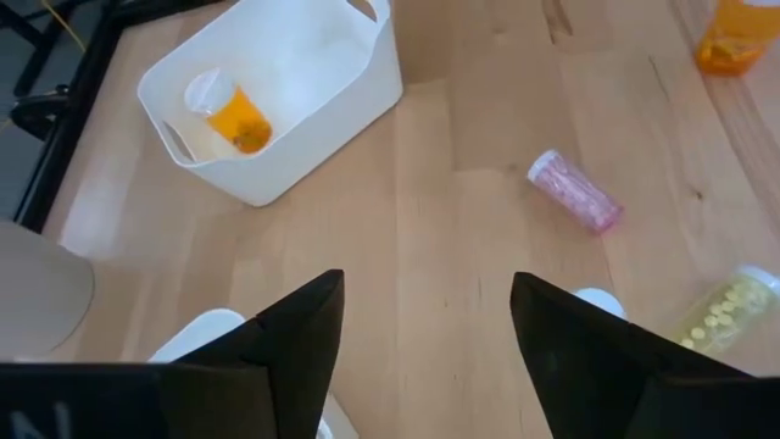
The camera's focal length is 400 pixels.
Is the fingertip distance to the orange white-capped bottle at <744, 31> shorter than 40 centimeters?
Yes
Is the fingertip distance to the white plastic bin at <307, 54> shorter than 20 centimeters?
No
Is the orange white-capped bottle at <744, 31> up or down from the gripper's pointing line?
Up
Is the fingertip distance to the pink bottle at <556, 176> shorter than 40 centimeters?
Yes
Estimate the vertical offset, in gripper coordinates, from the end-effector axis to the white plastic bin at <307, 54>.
Up by 8.1 centimeters
